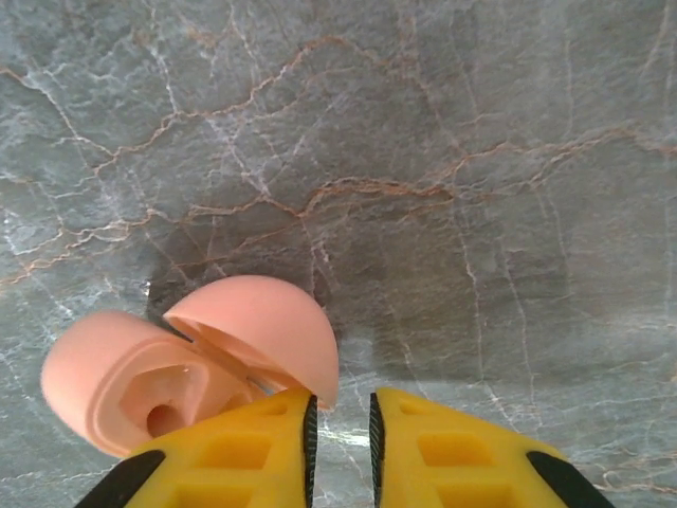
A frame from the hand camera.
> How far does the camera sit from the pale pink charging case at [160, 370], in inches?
Estimated at 3.3 in.
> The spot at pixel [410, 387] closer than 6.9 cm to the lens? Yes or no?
No.
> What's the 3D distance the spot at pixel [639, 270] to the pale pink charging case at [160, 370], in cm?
10.1 cm or so.
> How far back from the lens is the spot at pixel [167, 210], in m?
Depth: 0.089 m.
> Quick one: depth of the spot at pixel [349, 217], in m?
Maybe 0.086 m.
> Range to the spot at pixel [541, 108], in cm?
Its depth is about 7.4 cm.
